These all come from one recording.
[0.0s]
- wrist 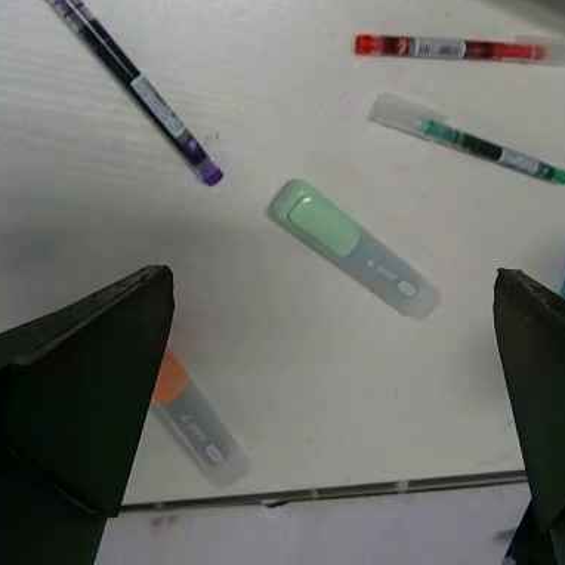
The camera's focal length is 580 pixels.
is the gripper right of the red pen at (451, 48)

no

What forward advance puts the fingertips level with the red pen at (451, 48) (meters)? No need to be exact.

roughly 0.17 m

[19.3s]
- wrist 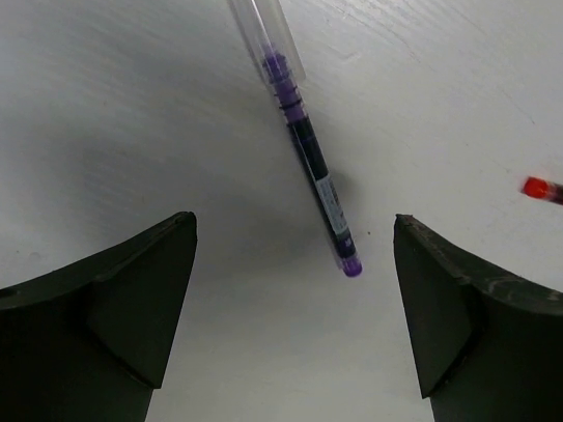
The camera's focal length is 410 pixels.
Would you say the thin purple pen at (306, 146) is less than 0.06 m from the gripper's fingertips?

yes

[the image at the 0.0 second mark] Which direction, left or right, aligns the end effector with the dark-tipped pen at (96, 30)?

left

